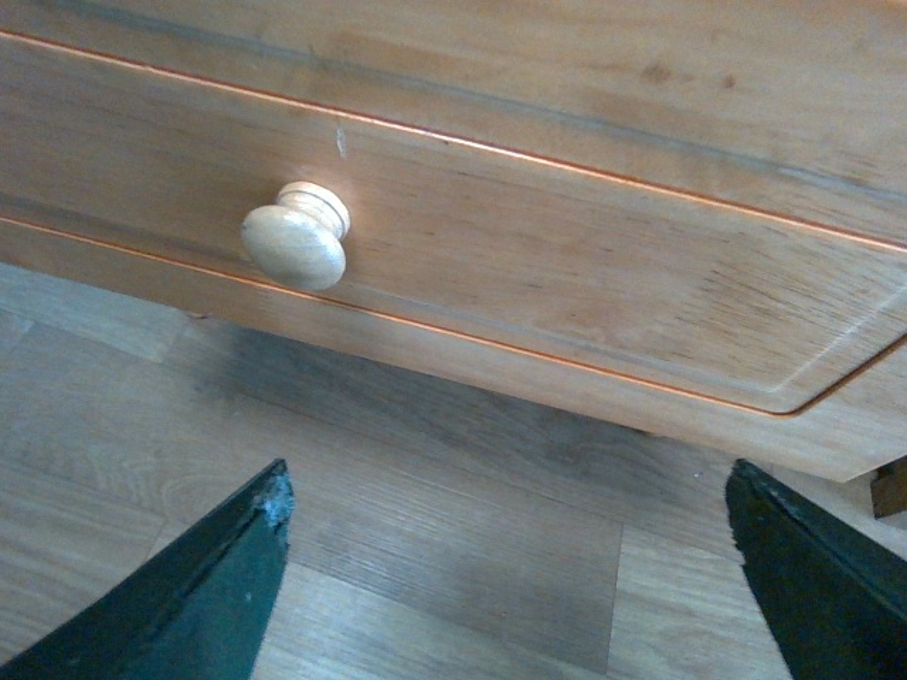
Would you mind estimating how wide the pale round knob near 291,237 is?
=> 2.6 cm
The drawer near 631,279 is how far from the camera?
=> 13.8 cm
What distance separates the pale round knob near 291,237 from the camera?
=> 13.1 cm
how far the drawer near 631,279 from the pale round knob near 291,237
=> 8.2 cm
